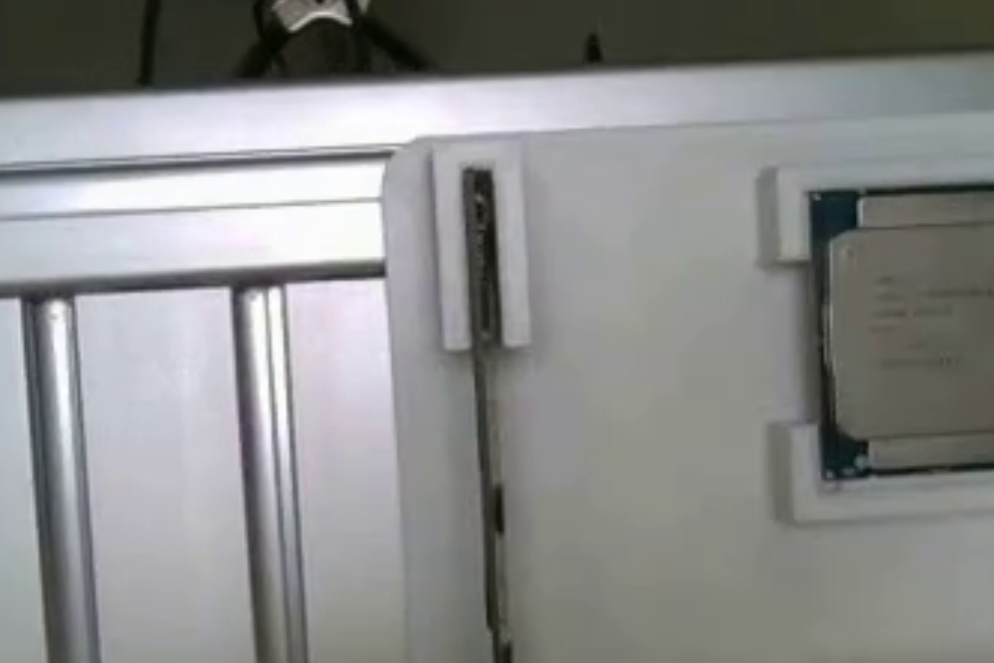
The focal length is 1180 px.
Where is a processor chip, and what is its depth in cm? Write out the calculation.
Position in the image: (935, 276)
Edges: (931, 190), (943, 470)
Size in the image = √((943 - 931)² + (470 - 190)²) = 280 px
Actual size ≈ 5.0 cm
Distance = focal length × actual size / size in the image = 1180 × 5.0 / 280 = 21.1 cm
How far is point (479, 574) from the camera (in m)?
0.218
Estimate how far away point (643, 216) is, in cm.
21.8
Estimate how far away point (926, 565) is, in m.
0.220
